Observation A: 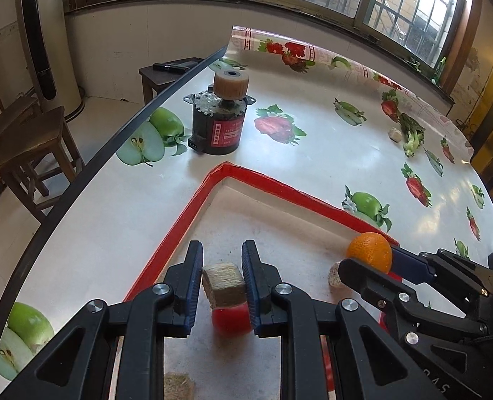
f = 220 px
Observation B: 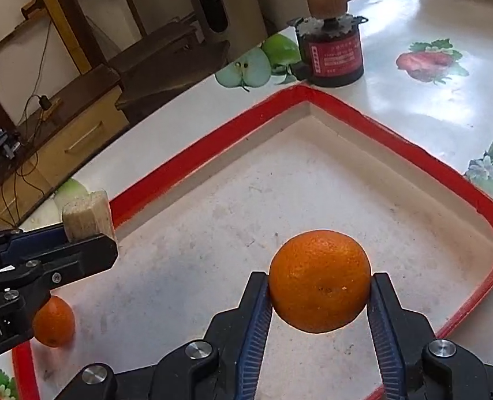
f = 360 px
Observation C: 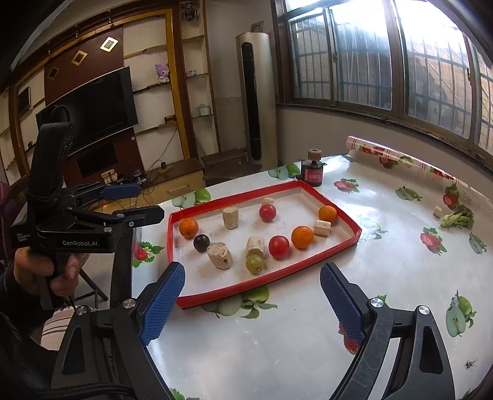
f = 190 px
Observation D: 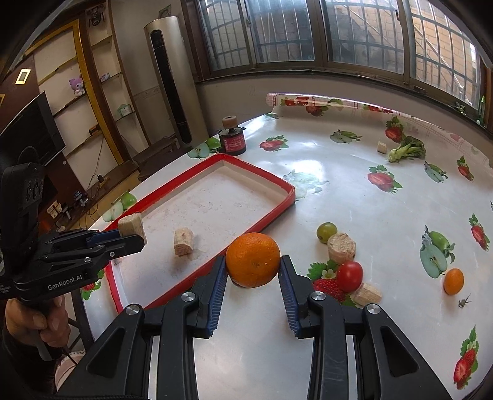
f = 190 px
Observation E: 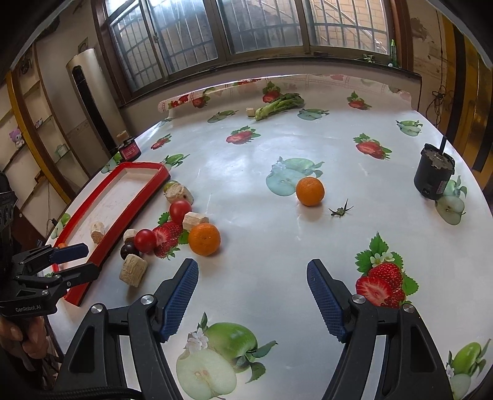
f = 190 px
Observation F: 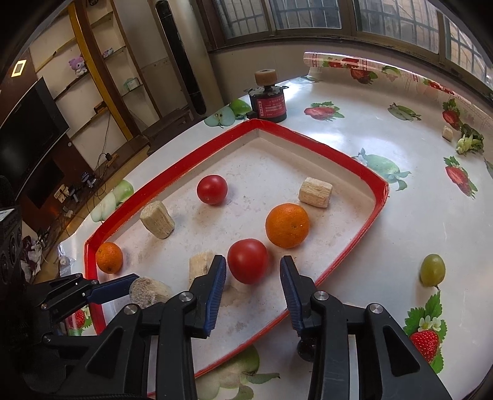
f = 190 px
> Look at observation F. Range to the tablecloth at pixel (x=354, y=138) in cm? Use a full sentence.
The tablecloth at pixel (x=354, y=138) has a depth from the camera of 23.0 cm.
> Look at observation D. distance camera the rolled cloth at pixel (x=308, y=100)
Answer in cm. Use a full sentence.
From where the picture was taken, the rolled cloth at pixel (x=308, y=100) is about 46.0 cm away.
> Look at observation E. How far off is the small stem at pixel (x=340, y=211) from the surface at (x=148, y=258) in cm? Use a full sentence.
The direct distance between the surface at (x=148, y=258) and the small stem at pixel (x=340, y=211) works out to 24.9 cm.
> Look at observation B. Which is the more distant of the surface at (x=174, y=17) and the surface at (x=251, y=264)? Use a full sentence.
In terms of distance to the camera, between the surface at (x=174, y=17) and the surface at (x=251, y=264) the larger belongs to the surface at (x=174, y=17).
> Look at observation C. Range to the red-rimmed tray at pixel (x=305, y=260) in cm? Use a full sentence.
The distance between the lens and the red-rimmed tray at pixel (x=305, y=260) is 23.7 cm.
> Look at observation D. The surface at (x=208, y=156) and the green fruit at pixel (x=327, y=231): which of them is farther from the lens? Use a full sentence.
Comparing the surface at (x=208, y=156) with the green fruit at pixel (x=327, y=231), the object at greater depth is the surface at (x=208, y=156).
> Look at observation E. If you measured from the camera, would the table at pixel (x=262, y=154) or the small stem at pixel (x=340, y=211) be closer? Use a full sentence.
The table at pixel (x=262, y=154) and the small stem at pixel (x=340, y=211) differ in depth, and the closer of them is the small stem.
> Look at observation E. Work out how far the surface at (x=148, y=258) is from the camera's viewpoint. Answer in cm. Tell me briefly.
The surface at (x=148, y=258) sits 21.8 cm from the camera.
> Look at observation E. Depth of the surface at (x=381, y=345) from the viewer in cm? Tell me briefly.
The depth of the surface at (x=381, y=345) is 10.4 cm.
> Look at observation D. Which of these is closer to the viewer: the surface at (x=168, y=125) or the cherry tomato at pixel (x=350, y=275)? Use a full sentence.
Between the surface at (x=168, y=125) and the cherry tomato at pixel (x=350, y=275), the one that comes first in depth is the cherry tomato at pixel (x=350, y=275).
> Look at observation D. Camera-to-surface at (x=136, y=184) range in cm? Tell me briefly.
The surface at (x=136, y=184) is at a depth of 158.6 cm.
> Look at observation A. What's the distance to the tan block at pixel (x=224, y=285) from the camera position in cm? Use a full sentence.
The camera is separated from the tan block at pixel (x=224, y=285) by 10.3 cm.
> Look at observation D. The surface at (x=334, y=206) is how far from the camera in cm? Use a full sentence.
Looking through the camera, the surface at (x=334, y=206) is about 27.1 cm away.
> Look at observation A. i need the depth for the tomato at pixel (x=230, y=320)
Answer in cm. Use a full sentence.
Judging by eye, the tomato at pixel (x=230, y=320) is 12.5 cm from the camera.
